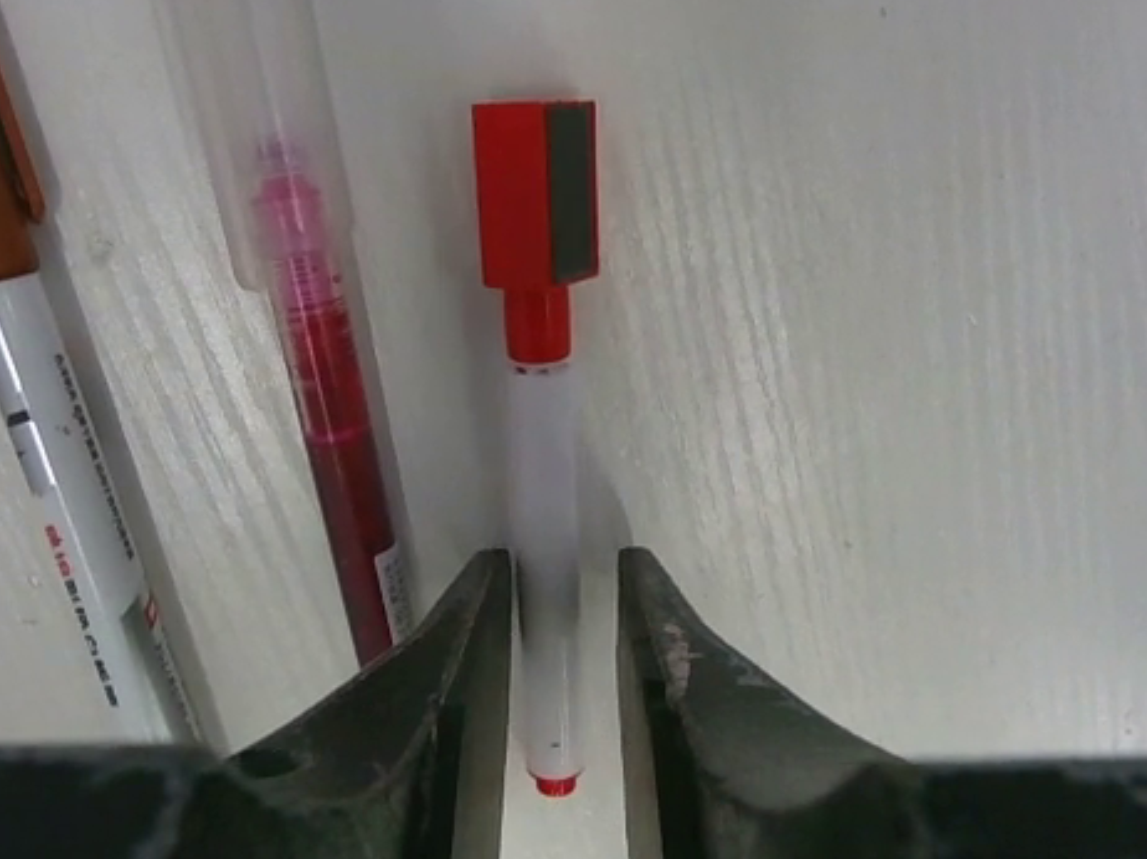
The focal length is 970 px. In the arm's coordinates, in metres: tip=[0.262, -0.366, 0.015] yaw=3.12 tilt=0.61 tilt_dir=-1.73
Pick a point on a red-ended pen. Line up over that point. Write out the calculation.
Red-ended pen: pixel (239, 11)
Spot straight below the gripper: (561, 570)
Offset right in the picture ≈ -0.041 m
Offset up in the picture ≈ 0.079 m
Picture right, in the arm's axes = (cos(yaw), sin(yaw)) = (cos(3.12), sin(3.12)) = (-1.000, 0.022)
Picture up, in the arm's axes = (-sin(yaw), cos(yaw)) = (-0.022, -1.000)
Move = offset right × picture right + offset up × picture up = -0.041 × (-1.000, 0.022) + 0.079 × (-0.022, -1.000) = (0.039, -0.080) m
Target = tip + move = (0.262, -0.366) + (0.039, -0.080) = (0.301, -0.446) m
Distance to move = √(0.039² + (-0.080)²) = 0.089 m
Lined up to begin with (within 0.02 m)? 0.089 ≥ 0.02, so no
